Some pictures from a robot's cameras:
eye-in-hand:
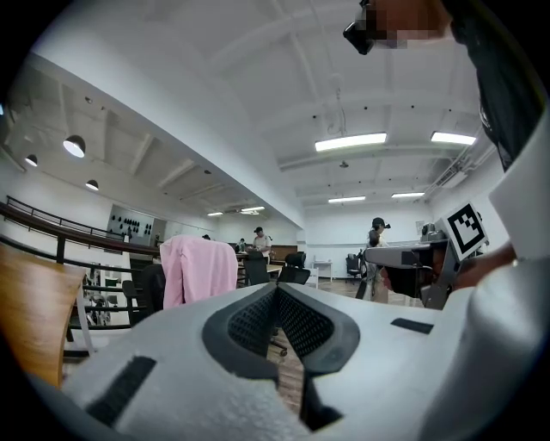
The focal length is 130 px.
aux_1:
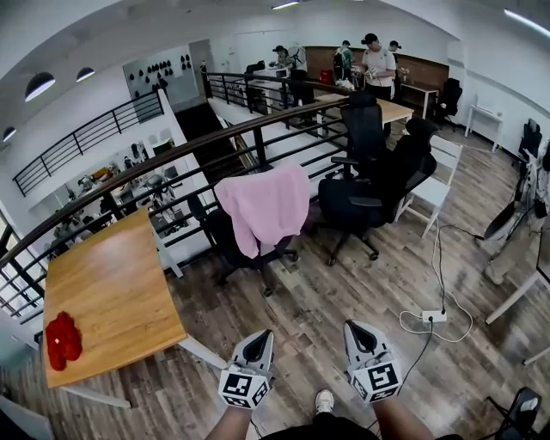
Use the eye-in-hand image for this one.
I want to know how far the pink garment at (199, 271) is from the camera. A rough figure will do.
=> Around 50 cm
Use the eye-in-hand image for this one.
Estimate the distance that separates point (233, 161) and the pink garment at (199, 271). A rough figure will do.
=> Around 200 cm
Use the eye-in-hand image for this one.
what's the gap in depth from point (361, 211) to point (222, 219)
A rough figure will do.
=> Around 182 cm
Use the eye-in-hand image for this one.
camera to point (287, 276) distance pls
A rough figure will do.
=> Around 161 cm
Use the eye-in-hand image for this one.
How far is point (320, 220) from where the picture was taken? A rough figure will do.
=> Around 576 cm
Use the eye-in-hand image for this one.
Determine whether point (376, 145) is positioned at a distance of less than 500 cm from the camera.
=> Yes
